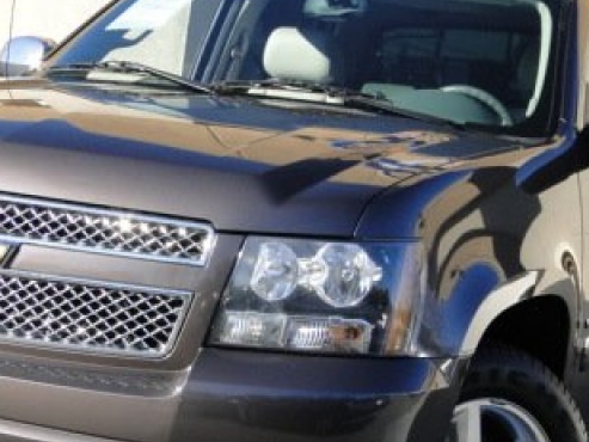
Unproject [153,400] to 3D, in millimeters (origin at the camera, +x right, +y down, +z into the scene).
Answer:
(-277, 353, 2797)

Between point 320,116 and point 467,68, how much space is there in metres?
0.66

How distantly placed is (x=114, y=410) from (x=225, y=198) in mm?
477

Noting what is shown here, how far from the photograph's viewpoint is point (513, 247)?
10.9 ft

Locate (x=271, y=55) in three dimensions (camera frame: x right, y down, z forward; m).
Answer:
(-0.07, -0.49, 4.28)

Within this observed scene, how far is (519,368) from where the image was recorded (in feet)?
11.0

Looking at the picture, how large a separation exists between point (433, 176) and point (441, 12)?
1318mm

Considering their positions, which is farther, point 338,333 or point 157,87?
point 157,87

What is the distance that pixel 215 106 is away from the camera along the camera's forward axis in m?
3.65

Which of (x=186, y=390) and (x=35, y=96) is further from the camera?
(x=35, y=96)

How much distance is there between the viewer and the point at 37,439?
2.82m

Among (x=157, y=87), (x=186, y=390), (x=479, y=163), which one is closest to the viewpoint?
(x=186, y=390)

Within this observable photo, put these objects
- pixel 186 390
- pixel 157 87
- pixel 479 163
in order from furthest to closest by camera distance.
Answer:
pixel 157 87 > pixel 479 163 > pixel 186 390

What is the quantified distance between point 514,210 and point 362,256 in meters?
0.63

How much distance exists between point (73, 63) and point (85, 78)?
0.94 feet

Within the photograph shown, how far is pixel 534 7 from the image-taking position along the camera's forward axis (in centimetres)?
430

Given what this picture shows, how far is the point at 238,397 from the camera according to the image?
2780 mm

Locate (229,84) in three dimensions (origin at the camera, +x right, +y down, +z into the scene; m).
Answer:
(-0.18, -0.39, 4.08)

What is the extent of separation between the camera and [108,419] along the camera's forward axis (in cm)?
280

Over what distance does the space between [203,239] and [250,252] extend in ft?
0.32

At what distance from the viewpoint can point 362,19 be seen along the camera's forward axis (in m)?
4.30

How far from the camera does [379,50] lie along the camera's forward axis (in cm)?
421
